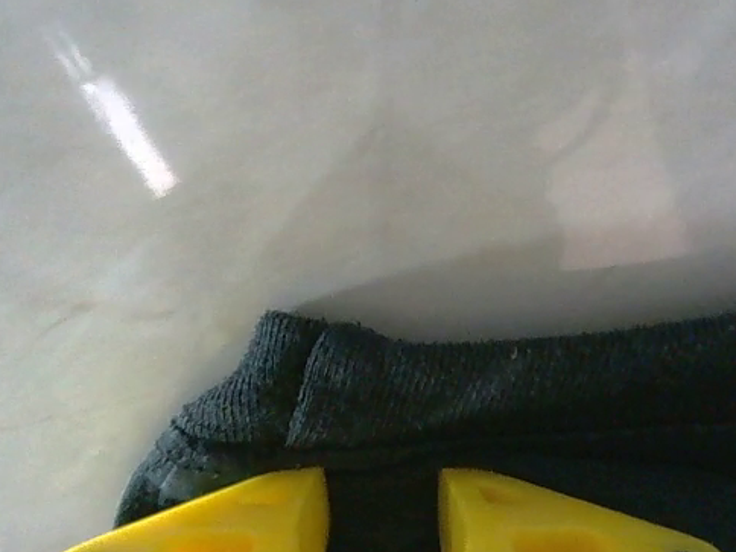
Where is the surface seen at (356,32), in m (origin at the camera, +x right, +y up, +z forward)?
(-0.001, 0.027, 0.067)

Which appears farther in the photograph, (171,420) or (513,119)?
(171,420)

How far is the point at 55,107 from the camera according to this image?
0.071 m

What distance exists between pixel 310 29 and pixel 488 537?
61 mm

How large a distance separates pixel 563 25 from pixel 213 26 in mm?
39

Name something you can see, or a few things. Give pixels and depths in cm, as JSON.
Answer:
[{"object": "bunched hem", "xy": [537, 376], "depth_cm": 8.0}]

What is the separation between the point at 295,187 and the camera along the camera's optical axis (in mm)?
75

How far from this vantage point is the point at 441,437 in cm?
8.4

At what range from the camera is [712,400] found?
0.268 ft

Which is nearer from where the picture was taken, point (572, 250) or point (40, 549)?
point (572, 250)

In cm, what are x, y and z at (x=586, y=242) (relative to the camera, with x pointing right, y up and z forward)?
(2.8, 0.4, 7.7)

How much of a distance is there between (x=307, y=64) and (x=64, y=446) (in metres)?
0.071

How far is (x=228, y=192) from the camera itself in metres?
0.075

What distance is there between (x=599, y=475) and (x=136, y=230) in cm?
7.2

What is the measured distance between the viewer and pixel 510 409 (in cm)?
8.2

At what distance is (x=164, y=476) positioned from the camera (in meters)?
0.088

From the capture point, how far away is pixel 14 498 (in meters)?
0.100
